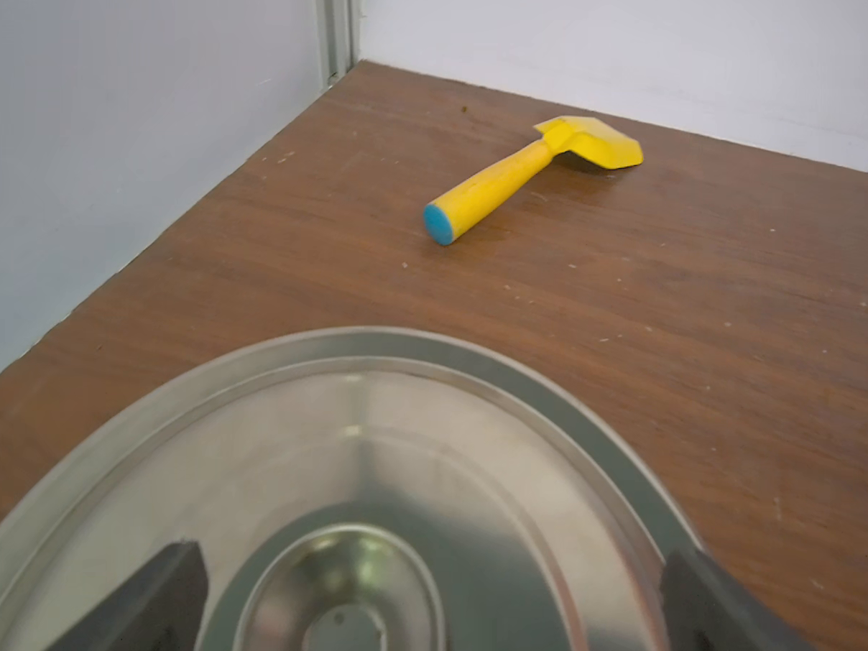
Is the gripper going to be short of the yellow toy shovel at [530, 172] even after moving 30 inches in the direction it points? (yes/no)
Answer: no
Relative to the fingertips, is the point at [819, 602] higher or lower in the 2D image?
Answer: lower
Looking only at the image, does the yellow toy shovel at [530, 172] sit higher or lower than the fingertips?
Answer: higher
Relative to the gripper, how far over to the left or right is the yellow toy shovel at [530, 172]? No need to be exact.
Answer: 8 centimeters right
